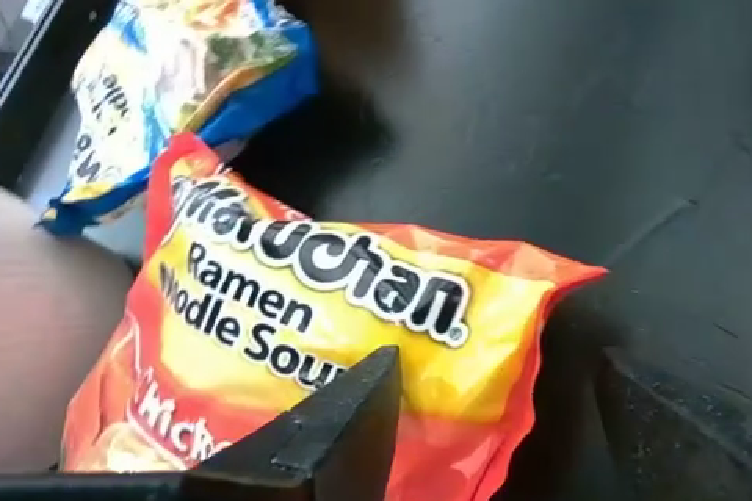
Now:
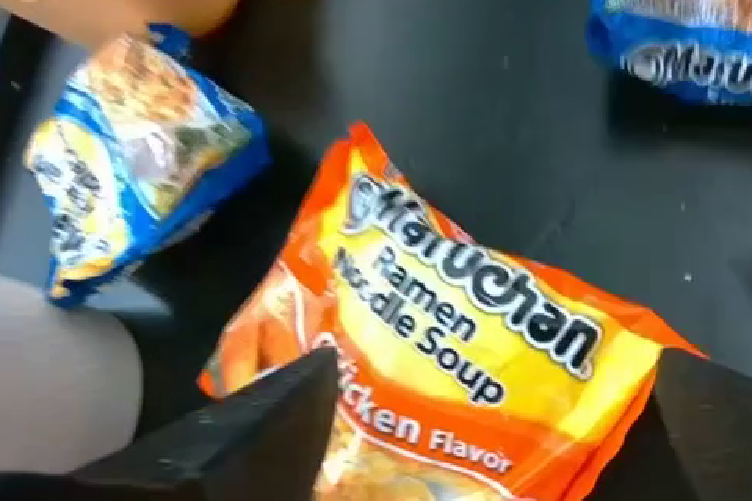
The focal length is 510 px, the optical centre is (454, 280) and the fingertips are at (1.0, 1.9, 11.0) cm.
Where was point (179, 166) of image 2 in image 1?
[207, 83]
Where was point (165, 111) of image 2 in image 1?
[205, 20]
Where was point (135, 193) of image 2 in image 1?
[156, 113]
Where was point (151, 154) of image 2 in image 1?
[178, 66]
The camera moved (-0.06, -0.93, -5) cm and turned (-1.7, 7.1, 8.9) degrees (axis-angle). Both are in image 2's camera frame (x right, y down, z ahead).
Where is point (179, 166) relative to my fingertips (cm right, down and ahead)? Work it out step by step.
Same point in image 1: (207, 83)
Lens distortion: small
With the camera's turn undone = (207, 83) rotated by (1.7, -7.1, -8.9) degrees = (88, 99)
Disparity in x = 88 − 179 = -91 px
Pixels from centre = 88 − 454 = -366 px
Depth = (focal length × move right − pixels from centre × move ahead) ÷ disparity = (510 × (-0.06) − (-366) × (-5)) ÷ (-91) = (-30.6 − 1830) ÷ (-91) = -1860.6 ÷ (-91) = 20.4 cm
Right of the camera = (x − centre x) × depth ÷ focal length = (179 − 454) × 20.4 ÷ 510 = -11.0 cm
Down from the camera = (y − centre y) × depth ÷ focal length = (166 − 280) × 20.4 ÷ 510 = -4.6 cm
Offset = (right, down, depth) − fingertips = (-11.0, -4.6, 20.4) − (1.0, 1.9, 11.0) = (-12.0, -6.5, 9.4) cm
Would the fingertips close on that exact spot? no
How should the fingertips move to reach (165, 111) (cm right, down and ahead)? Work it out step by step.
Same point in image 1: (205, 20)
Lens distortion: small
With the camera's turn undone = (205, 20) rotated by (1.7, -7.1, -8.9) degrees = (73, 30)
Disparity in x = 73 − 165 = -92 px
Pixels from centre = 73 − 454 = -381 px
Depth = (focal length × move right − pixels from centre × move ahead) ÷ disparity = (510 × (-0.06) − (-381) × (-5)) ÷ (-92) = (-30.6 − 1905) ÷ (-92) = -1935.6 ÷ (-92) = 21.0 cm
Right of the camera = (x − centre x) × depth ÷ focal length = (165 − 454) × 21.0 ÷ 510 = -11.9 cm
Down from the camera = (y − centre y) × depth ÷ focal length = (111 − 280) × 21.0 ÷ 510 = -7.0 cm
Offset = (right, down, depth) − fingertips = (-11.9, -7.0, 21.0) − (1.0, 1.9, 11.0) = (-12.9, -8.9, 10.0) cm
Would the fingertips close on that exact spot? no
